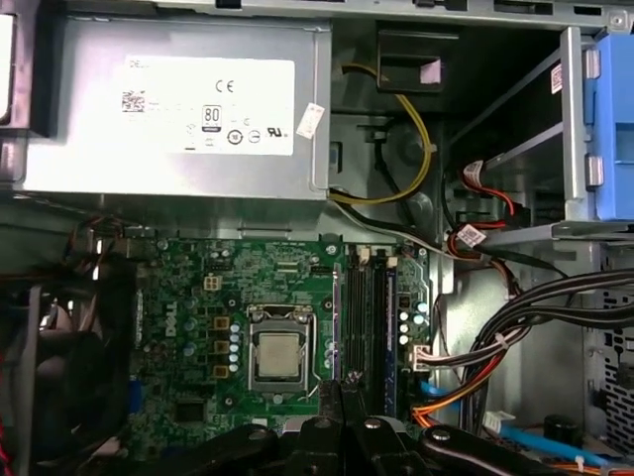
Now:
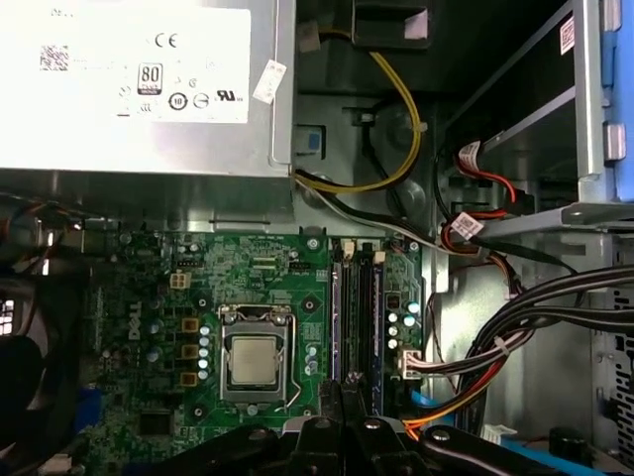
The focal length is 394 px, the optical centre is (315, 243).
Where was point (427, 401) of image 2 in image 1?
[435, 390]
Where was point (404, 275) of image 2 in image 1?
[414, 277]
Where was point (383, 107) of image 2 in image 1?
[394, 125]
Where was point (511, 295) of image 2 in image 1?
[510, 295]
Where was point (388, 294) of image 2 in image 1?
[400, 294]
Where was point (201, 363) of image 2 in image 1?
[231, 357]
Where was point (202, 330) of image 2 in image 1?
[232, 328]
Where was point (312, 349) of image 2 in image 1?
[331, 344]
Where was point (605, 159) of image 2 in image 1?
[587, 185]
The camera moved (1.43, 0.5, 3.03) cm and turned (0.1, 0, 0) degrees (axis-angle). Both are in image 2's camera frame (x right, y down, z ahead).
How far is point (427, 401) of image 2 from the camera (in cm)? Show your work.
Same point in image 1: (435, 390)
Lens distortion: small
Corrected for the turn = (435, 390) rotated by (-0.1, 0, 0) degrees = (435, 391)
Disparity in y = 391 - 401 = -10 px
Pixels from centre = 391 - 243 = 148 px
Depth = (focal length * move down - pixels from centre * move ahead) / disparity = (394 * 0.5 - 148 * 3.03) / (-10) = (197 - 448.44) / (-10) = -251.44 / (-10) = 25.1 cm
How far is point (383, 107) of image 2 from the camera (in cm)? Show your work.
Same point in image 1: (394, 125)
Lens distortion: small
Corrected for the turn = (394, 125) rotated by (-0.1, 0, 0) degrees = (394, 126)
Disparity in y = 126 - 107 = 19 px
Pixels from centre = 126 - 243 = -117 px
Depth = (focal length * move down - pixels from centre * move ahead) / disparity = (394 * 0.5 - (-117) * 3.03) / 19 = (197 - (-354.51)) / 19 = 551.51 / 19 = 29.0 cm
